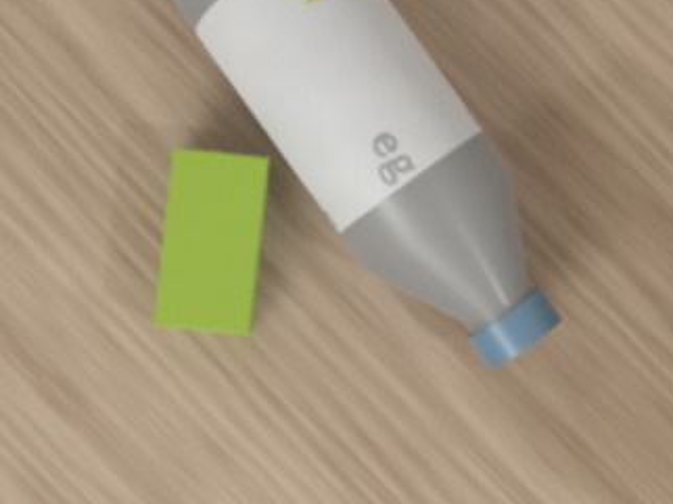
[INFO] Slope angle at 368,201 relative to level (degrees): 37°
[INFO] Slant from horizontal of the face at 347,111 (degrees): 14°
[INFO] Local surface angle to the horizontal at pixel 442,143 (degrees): 24°
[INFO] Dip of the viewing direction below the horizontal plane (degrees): 87°
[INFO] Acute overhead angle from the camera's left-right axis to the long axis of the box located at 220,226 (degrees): 84°
